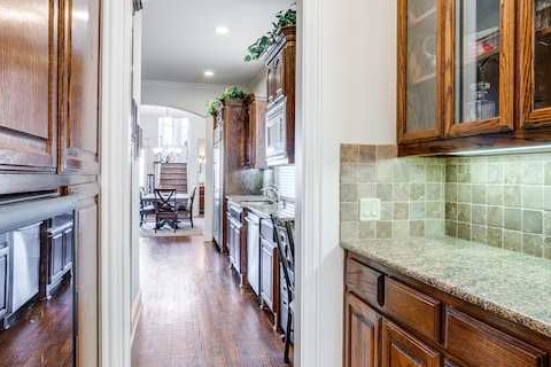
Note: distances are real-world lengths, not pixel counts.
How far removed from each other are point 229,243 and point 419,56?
13.6ft

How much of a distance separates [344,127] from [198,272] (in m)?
3.67

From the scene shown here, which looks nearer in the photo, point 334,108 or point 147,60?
point 334,108

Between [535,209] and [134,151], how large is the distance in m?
2.78

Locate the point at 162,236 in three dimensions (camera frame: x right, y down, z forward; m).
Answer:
(-2.26, 1.07, 8.03)

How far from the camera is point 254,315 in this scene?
355 cm

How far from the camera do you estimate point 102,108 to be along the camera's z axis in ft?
5.48

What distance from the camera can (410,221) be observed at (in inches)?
80.9

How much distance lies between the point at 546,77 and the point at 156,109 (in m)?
11.1

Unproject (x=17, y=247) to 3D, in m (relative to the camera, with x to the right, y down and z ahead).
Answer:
(-0.46, 0.11, 0.73)

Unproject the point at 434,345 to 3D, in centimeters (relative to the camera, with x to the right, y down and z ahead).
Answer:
(52, 53, 129)

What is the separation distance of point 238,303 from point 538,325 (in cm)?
327

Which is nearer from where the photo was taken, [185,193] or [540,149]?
[540,149]

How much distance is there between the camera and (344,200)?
6.51 ft

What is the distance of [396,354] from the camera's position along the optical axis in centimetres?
150

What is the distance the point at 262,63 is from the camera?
19.1 ft

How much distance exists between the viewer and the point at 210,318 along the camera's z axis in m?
3.48

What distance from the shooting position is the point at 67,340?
1069 millimetres

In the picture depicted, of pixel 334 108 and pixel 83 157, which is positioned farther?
pixel 334 108

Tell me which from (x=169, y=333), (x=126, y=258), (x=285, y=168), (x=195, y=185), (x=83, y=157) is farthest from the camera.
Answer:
(x=195, y=185)

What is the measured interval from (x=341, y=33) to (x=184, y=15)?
108 inches

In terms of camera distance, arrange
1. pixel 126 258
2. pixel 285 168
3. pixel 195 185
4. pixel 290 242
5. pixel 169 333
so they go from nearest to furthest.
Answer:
pixel 126 258 < pixel 290 242 < pixel 169 333 < pixel 285 168 < pixel 195 185

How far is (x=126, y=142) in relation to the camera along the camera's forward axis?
1.76 m
